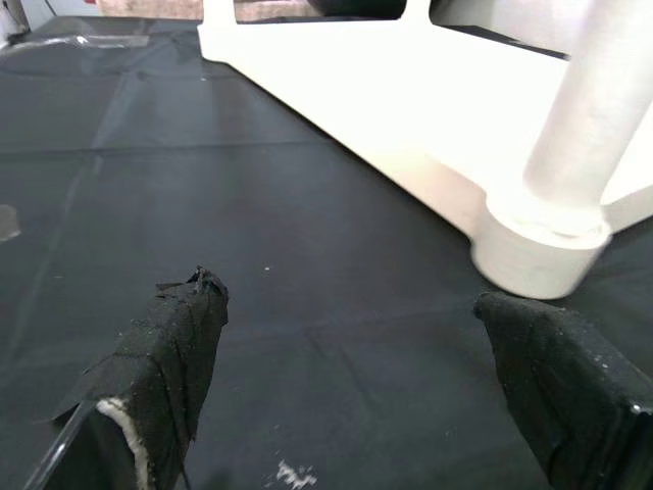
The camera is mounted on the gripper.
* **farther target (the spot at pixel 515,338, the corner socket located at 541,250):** corner socket located at 541,250
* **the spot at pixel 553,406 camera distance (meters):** 0.07
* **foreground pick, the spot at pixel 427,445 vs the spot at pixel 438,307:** spot at pixel 427,445
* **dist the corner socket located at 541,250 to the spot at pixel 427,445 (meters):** 0.11
